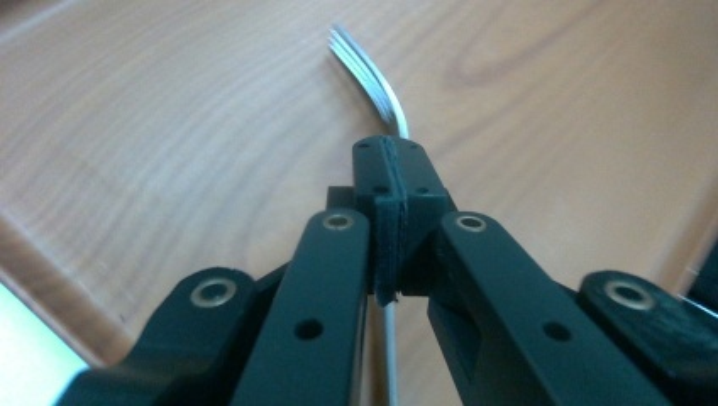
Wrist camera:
Operator: Is the separation between the point at (24, 22) and the camera under 30 cm?
[A] Yes
[B] No
Robot: A
Operator: Depth difference? the point at (324, 197) vs. the point at (373, 164).
[A] 10.3 cm
[B] 5.2 cm
Robot: B
Operator: Figure out whether the point at (204, 249) or the point at (695, 98) is nearer the camera.
[A] the point at (695, 98)
[B] the point at (204, 249)
Robot: B
Operator: How far do you reckon the point at (215, 186) is from the point at (204, 249)?
[A] 1.1 cm
[B] 0.2 cm
[C] 0.5 cm
[D] 2.2 cm
Robot: D
